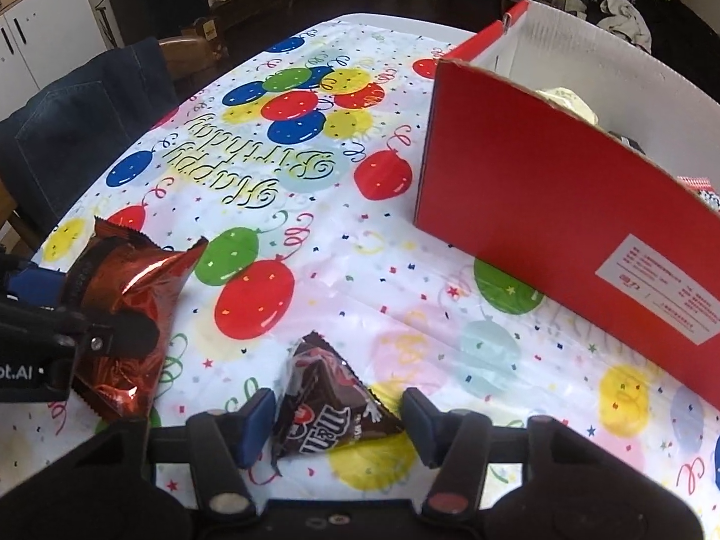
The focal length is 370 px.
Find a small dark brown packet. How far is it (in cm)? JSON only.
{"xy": [327, 410], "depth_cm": 13.7}
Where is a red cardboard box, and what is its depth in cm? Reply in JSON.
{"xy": [528, 186], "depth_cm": 14.0}
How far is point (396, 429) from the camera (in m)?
0.152
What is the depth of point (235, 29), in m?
1.995
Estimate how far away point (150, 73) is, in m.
0.372
